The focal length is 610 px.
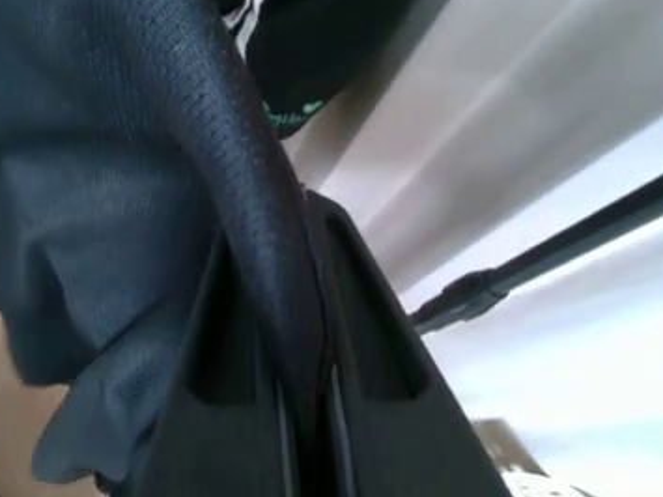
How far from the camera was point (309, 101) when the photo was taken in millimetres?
653

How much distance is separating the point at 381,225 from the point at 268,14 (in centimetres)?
46.9

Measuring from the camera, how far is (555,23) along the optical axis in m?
0.54

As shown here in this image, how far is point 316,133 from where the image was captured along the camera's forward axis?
818 mm

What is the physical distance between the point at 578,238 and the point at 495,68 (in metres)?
0.26

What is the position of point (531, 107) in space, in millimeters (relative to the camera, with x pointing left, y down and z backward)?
(-187, -134, -604)

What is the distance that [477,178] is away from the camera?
2.320 feet

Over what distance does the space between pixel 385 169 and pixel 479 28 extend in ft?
0.86

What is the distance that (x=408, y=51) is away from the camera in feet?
1.92

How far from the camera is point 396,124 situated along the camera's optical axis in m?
0.69

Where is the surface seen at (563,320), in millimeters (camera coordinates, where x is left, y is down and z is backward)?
(-295, 93, -832)

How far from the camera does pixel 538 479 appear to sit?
117.2cm

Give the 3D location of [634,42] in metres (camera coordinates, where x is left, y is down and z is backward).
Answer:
(-0.236, -0.164, -0.511)

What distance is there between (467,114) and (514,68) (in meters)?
0.08

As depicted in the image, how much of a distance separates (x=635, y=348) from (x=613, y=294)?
0.300 ft

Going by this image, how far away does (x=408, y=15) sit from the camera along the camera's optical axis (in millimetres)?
568

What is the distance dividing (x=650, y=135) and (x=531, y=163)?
12.5 cm

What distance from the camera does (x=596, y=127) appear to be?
0.56 m
